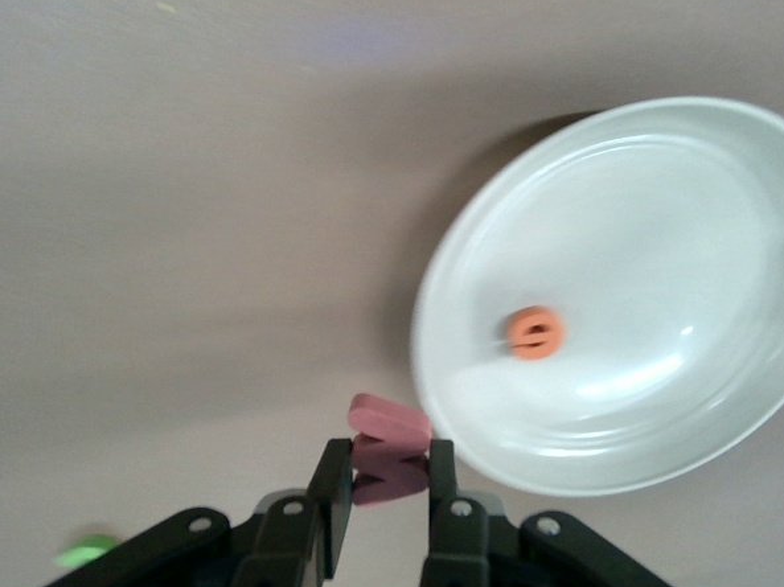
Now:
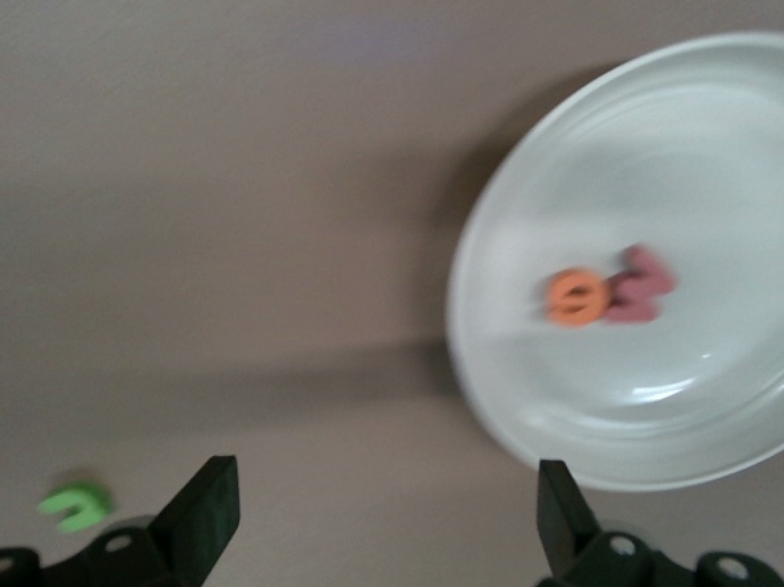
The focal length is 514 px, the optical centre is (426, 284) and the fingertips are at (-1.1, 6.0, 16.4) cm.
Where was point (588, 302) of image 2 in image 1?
[547, 338]
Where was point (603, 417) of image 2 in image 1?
[568, 430]
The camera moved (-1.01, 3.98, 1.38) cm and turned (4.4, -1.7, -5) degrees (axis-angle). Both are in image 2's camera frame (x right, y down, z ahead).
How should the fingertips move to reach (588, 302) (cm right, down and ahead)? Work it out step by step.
In image 1: (547, 338)
Lens distortion: small
With the camera's turn undone = (547, 338) rotated by (-4.4, 1.7, 5) degrees = (558, 390)
Parallax in y = 390 − 302 = 88 px
Pixels from centre = 390 − 284 = 106 px
Depth = (focal length × move down − pixels from centre × move ahead) / parallax = (514 × 3.98 − 106 × 1.38) / 88 = (2045.72 − 146.28) / 88 = 1899.44 / 88 = 21.6 cm
Right of the camera = (x − centre x) × depth / focal length = (588 − 426) × 21.6 / 514 = 6.8 cm
Down from the camera = (y − centre y) × depth / focal length = (302 − 284) × 21.6 / 514 = 0.8 cm
Offset = (right, down, depth) − fingertips = (6.8, 0.8, 21.6) − (-1.1, 6.0, 16.4) = (7.9, -5.2, 5.2) cm
Between the fingers? no
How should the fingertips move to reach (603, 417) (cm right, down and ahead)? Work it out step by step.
In image 1: (568, 430)
Lens distortion: small
With the camera's turn undone = (568, 430) rotated by (-4.4, 1.7, 5) degrees = (573, 488)
Parallax in y = 488 − 417 = 71 px
Pixels from centre = 488 − 284 = 204 px
Depth = (focal length × move down − pixels from centre × move ahead) / parallax = (514 × 3.98 − 204 × 1.38) / 71 = (2045.72 − 281.52) / 71 = 1764.2 / 71 = 24.8 cm
Right of the camera = (x − centre x) × depth / focal length = (603 − 426) × 24.8 / 514 = 8.5 cm
Down from the camera = (y − centre y) × depth / focal length = (417 − 284) × 24.8 / 514 = 6.4 cm
Offset = (right, down, depth) − fingertips = (8.5, 6.4, 24.8) − (-1.1, 6.0, 16.4) = (9.6, 0.4, 8.4) cm
Between the fingers? no
